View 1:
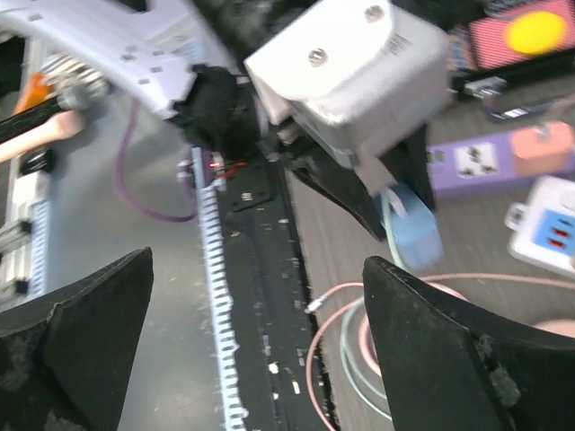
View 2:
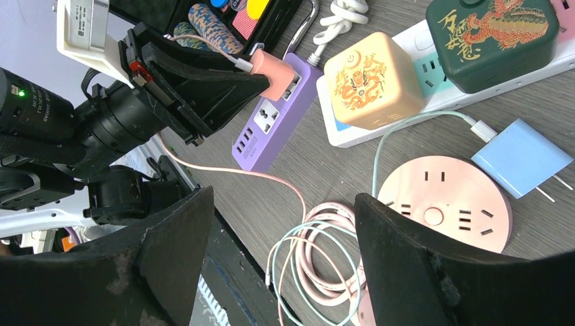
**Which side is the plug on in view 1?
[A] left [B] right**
B

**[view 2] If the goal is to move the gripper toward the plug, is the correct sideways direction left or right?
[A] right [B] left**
A

